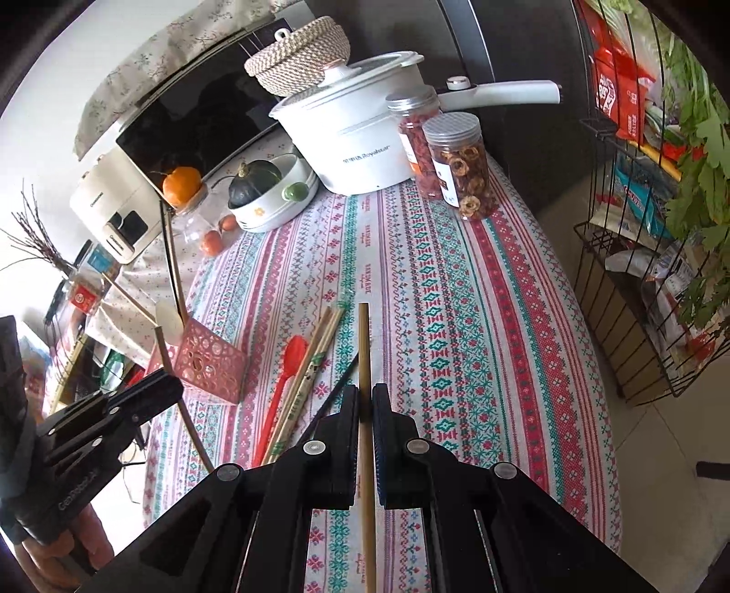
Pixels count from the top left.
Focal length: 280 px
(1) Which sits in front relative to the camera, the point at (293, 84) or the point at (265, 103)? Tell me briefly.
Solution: That would be the point at (293, 84).
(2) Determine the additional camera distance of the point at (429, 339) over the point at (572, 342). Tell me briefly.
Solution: Close to 6.0 cm.
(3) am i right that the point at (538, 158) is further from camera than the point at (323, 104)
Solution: yep
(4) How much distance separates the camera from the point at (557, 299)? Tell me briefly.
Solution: Roughly 20.9 cm.
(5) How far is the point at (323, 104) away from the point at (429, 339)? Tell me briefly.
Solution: Roughly 28.6 cm in a straight line.
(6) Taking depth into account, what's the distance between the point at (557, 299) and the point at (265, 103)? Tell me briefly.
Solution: About 63.9 cm.
